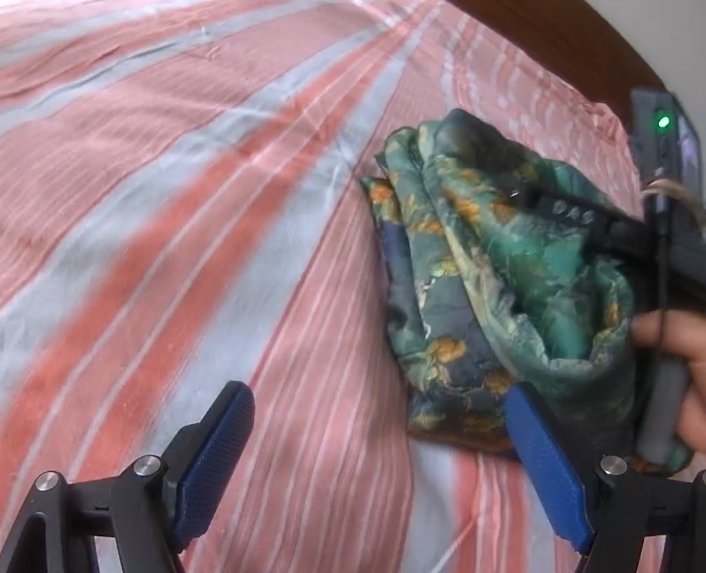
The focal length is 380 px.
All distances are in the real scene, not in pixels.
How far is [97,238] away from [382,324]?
149mm

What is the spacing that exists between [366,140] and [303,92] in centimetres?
7.9

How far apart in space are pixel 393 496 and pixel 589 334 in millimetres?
109

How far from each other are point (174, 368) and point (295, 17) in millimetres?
524

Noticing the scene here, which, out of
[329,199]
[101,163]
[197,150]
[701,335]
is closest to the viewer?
[701,335]

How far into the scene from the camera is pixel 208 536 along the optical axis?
10.5 cm

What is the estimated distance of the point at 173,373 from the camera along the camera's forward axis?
0.136 meters

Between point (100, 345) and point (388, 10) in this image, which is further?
point (388, 10)

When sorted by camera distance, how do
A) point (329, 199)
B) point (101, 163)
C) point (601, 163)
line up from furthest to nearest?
point (601, 163), point (329, 199), point (101, 163)

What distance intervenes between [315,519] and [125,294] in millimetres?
118

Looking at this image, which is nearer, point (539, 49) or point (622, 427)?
point (622, 427)

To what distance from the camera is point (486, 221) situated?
0.581 ft

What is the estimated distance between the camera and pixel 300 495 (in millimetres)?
129

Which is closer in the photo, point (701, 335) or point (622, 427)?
point (701, 335)

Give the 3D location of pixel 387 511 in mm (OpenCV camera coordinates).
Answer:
(13, 93, 139)

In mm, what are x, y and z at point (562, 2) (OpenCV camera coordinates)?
(946, -1329, 1215)

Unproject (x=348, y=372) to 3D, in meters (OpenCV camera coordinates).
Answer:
(-0.002, 0.039, 0.172)

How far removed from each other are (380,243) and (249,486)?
16.3 centimetres

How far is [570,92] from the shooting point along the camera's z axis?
136.1cm

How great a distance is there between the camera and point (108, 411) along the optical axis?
0.372ft

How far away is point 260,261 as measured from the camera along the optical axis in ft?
0.617

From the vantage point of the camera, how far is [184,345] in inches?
5.71

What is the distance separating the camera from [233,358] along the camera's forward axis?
0.153 metres
